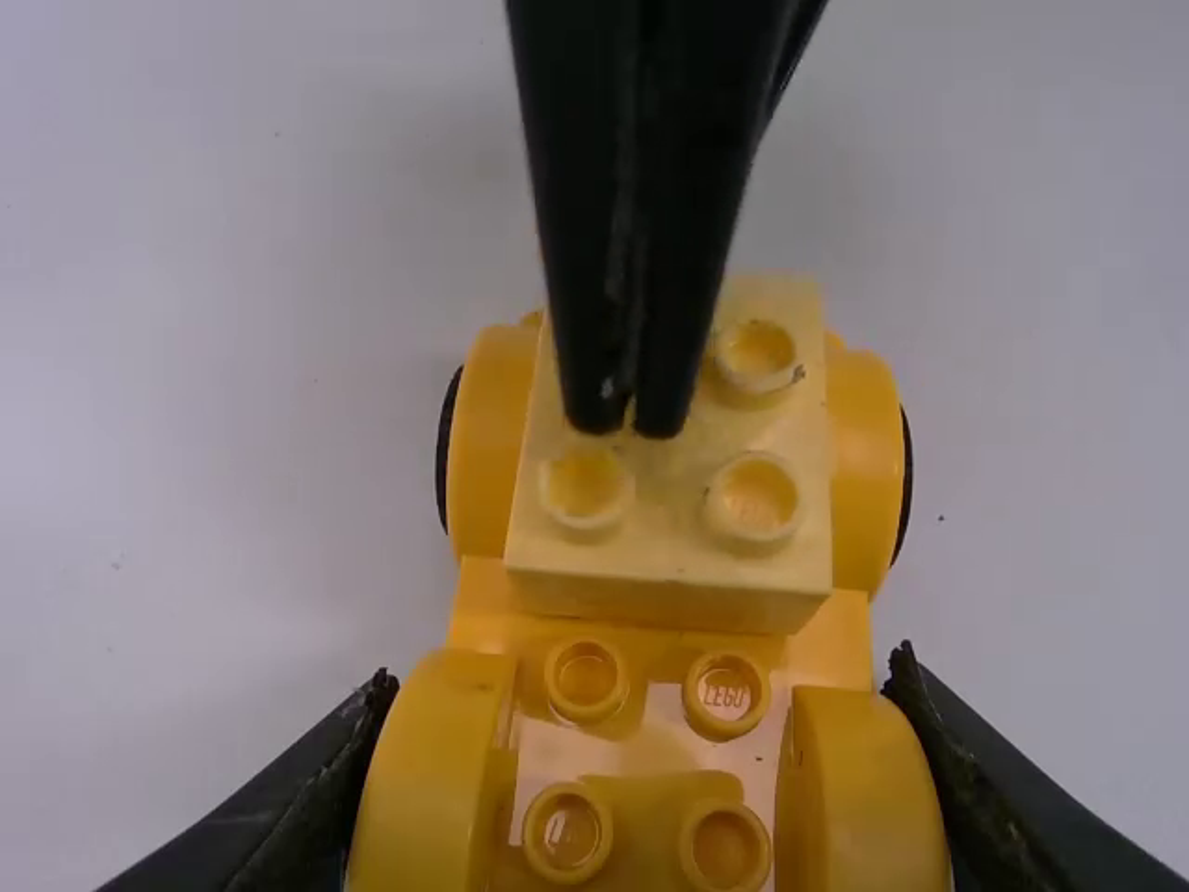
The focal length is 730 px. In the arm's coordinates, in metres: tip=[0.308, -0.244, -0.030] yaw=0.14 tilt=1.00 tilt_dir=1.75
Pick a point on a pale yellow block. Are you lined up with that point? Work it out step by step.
Pale yellow block: at (667, 493)
Where the gripper would land, going straight down: (614, 716)
Gap right in the picture ≈ 0.008 m
Gap up in the picture ≈ 0.015 m
Picture right, in the arm's axes = (cos(yaw), sin(yaw)) = (cos(0.14), sin(0.14)) = (0.990, 0.140)
Picture up, in the arm's axes = (-sin(yaw), cos(yaw)) = (-0.140, 0.990)
Move = gap right · picture right + gap up · picture up = 0.008 · (0.990, 0.140) + 0.015 · (-0.140, 0.990) = (0.006, 0.016) m
Goal = tip + move = (0.308, -0.244) + (0.006, 0.016) = (0.314, -0.228) m
Distance to move = √(0.006² + 0.016²) = 0.017 m
Lined up (within 0.02 m)? 0.017 < 0.02, so yes
